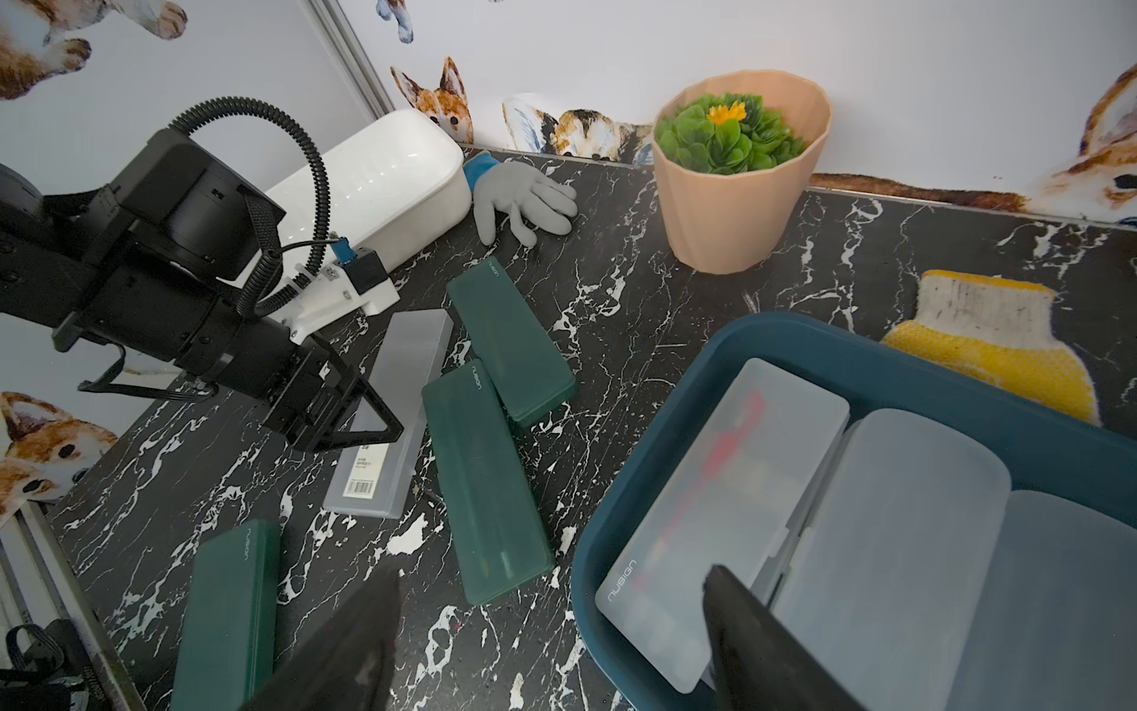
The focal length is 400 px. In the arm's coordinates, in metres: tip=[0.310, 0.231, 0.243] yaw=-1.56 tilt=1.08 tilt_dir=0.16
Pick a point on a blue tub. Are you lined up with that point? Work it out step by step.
Blue tub: at (886, 383)
Going straight down, the gripper lands at: (629, 625)
Offset right in the picture ≈ 0.182 m
Offset up in the picture ≈ 0.128 m
Picture right, in the arm's axes = (cos(yaw), sin(yaw)) = (cos(-1.56), sin(-1.56)) = (0.011, -1.000)
Picture up, in the arm's axes = (-sin(yaw), cos(yaw)) = (1.000, 0.011)
Move = offset right × picture right + offset up × picture up = 0.182 × (0.011, -1.000) + 0.128 × (1.000, 0.011) = (0.130, -0.181) m
Target = tip + move = (0.310, 0.231) + (0.130, -0.181) = (0.440, 0.050) m
Distance to move = √(0.130² + (-0.181)²) = 0.223 m
Lined up (within 0.02 m)? 0.223 ≥ 0.02, so no
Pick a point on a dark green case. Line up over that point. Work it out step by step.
Dark green case: at (231, 608)
Going straight down, the gripper lands at: (629, 625)
Offset right in the picture ≈ -0.345 m
Offset up in the picture ≈ 0.012 m
Picture right, in the arm's axes = (cos(yaw), sin(yaw)) = (cos(-1.56), sin(-1.56)) = (0.011, -1.000)
Picture up, in the arm's axes = (-sin(yaw), cos(yaw)) = (1.000, 0.011)
Move = offset right × picture right + offset up × picture up = -0.345 × (0.011, -1.000) + 0.012 × (1.000, 0.011) = (0.008, 0.345) m
Target = tip + move = (0.310, 0.231) + (0.008, 0.345) = (0.318, 0.576) m
Distance to move = √(0.008² + 0.345²) = 0.345 m
Lined up to begin with (within 0.02 m)? 0.345 ≥ 0.02, so no
